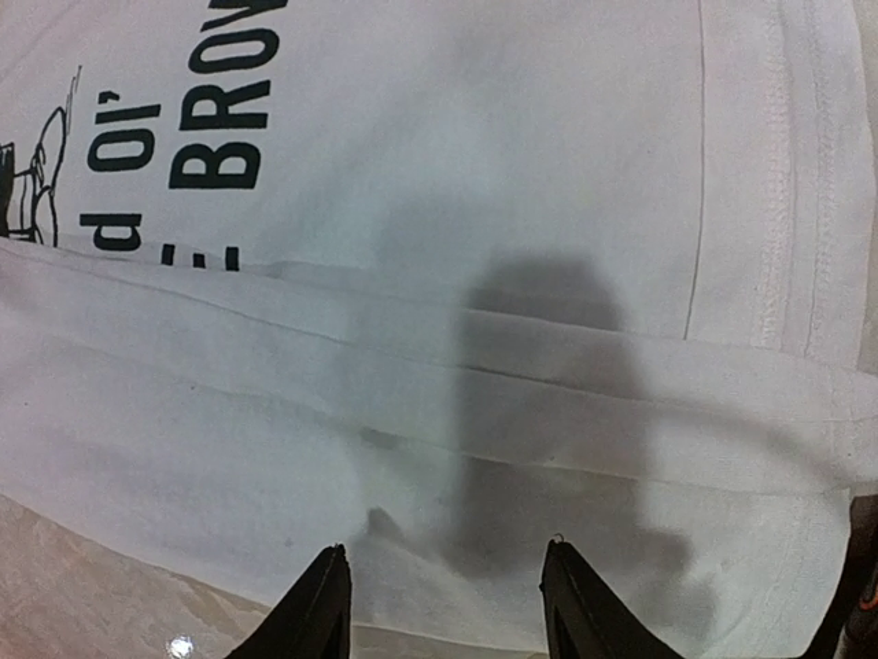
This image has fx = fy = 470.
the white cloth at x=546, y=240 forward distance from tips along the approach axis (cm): 5
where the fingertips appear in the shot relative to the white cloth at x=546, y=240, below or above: below
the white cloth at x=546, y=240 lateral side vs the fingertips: right
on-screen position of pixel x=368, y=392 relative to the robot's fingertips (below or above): above
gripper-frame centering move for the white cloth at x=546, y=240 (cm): 2 right, 6 up
